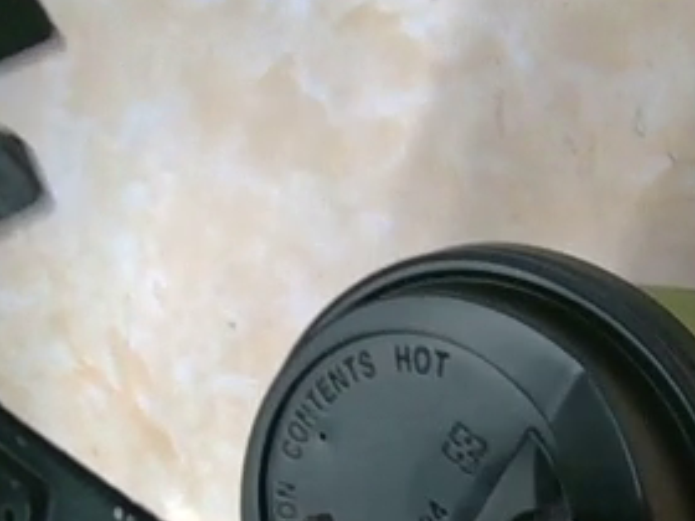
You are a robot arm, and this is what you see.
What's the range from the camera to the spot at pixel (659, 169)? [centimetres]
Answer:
25.5
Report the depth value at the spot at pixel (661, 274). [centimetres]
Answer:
25.5
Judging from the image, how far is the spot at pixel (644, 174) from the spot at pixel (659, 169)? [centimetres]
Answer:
0.4
